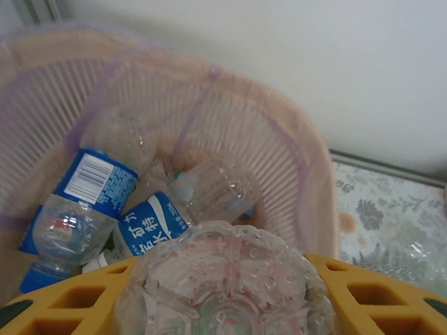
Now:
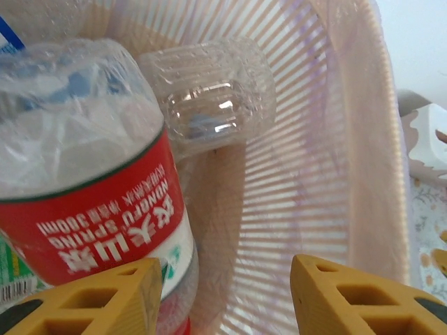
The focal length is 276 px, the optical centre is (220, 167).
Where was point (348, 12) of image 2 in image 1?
[309, 146]
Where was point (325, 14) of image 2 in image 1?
[297, 146]
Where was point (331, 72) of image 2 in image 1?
[304, 182]
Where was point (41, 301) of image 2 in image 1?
on the gripper
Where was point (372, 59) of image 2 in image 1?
[324, 176]
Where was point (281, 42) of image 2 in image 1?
[277, 158]
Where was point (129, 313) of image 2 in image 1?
on the gripper
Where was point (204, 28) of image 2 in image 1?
[232, 148]
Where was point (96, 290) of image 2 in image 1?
on the gripper
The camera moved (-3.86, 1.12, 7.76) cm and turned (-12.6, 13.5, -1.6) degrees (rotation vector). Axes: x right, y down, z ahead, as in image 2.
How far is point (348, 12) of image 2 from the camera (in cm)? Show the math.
In image 1: (309, 146)
Lens distortion: small
With the camera's turn undone = (309, 146) rotated by (12.6, -13.5, 1.6) degrees = (244, 87)
Parallax in x = 244 − 348 = -104 px
Pixels from centre = 244 − 220 = 24 px
Depth = (focal length × move right − pixels from centre × move ahead) ÷ parallax = (276 × (-3.86) − 24 × 7.76) ÷ (-104) = (-1065.36 − 186.24) ÷ (-104) = -1251.6 ÷ (-104) = 12.0 cm
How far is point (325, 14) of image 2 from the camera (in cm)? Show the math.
In image 1: (297, 146)
Lens distortion: small
With the camera's turn undone = (297, 146) rotated by (12.6, -13.5, 1.6) degrees = (233, 86)
Parallax in x = 233 − 325 = -92 px
Pixels from centre = 233 − 220 = 13 px
Depth = (focal length × move right − pixels from centre × move ahead) ÷ parallax = (276 × (-3.86) − 13 × 7.76) ÷ (-92) = (-1065.36 − 100.88) ÷ (-92) = -1166.24 ÷ (-92) = 12.7 cm
